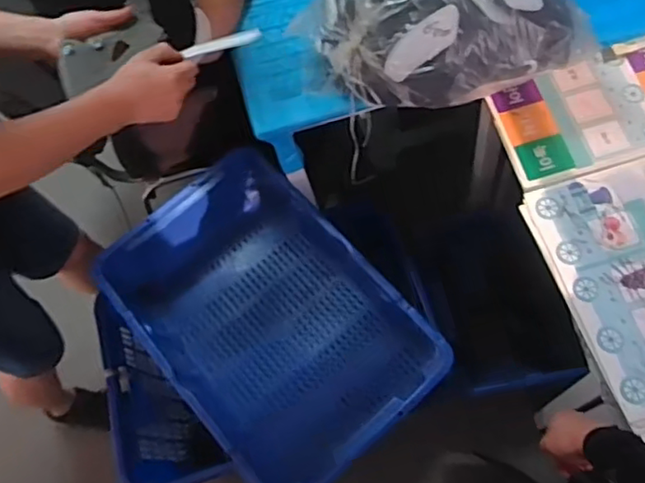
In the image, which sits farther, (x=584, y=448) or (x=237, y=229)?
(x=237, y=229)

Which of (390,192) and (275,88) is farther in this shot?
(390,192)

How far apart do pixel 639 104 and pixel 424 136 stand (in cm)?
64.0

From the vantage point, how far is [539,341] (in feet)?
5.159

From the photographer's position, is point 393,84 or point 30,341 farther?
point 30,341

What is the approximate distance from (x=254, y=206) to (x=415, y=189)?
1.500 feet

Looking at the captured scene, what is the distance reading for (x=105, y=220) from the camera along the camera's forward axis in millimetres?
1832

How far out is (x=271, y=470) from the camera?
1.243 meters

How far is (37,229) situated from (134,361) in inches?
16.69

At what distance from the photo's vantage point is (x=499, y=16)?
92.7cm

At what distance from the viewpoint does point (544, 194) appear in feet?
3.314

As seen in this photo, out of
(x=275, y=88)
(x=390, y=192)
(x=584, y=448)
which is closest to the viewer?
(x=584, y=448)

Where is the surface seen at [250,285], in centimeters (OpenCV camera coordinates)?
(-16.9, 10.6, 146.3)

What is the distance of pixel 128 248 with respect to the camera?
1.367 meters

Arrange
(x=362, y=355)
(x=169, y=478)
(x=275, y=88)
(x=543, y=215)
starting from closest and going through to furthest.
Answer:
(x=543, y=215), (x=275, y=88), (x=362, y=355), (x=169, y=478)

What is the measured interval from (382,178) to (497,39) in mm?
786

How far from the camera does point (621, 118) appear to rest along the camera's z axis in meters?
1.050

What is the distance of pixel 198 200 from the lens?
1408 millimetres

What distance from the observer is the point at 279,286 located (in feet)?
4.761

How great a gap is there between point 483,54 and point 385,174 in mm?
763

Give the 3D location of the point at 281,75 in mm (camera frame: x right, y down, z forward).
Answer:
(-76, -315, 1175)

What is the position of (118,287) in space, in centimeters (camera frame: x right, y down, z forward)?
(-43.6, 10.0, 135.3)

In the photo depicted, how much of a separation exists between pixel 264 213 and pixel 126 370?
1.604 ft
